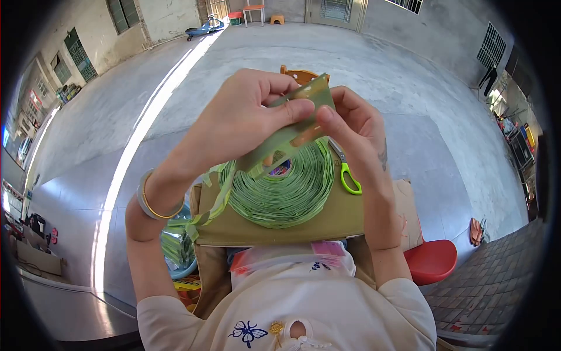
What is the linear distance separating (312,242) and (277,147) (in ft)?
1.099

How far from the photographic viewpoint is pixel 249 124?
0.122 m

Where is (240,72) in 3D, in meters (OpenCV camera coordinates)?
(-0.028, -0.079, 0.119)

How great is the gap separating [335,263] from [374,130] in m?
0.324

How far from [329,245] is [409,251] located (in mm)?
412

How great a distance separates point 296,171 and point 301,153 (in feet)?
0.183

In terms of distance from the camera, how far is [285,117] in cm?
13.8

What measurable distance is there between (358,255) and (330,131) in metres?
0.465

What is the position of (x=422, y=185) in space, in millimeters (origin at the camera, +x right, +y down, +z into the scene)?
(1028, 64, 952)

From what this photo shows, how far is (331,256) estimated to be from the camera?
0.367 metres

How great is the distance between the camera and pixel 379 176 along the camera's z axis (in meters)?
0.158

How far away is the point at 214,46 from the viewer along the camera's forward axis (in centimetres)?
206.3

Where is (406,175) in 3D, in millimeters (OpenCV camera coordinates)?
(937, -4, 1039)

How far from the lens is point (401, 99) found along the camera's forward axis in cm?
150.5

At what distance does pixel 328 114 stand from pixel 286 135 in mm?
42

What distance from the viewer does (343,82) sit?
1.529 meters

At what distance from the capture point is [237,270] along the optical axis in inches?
14.90

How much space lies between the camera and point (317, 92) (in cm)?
14.4
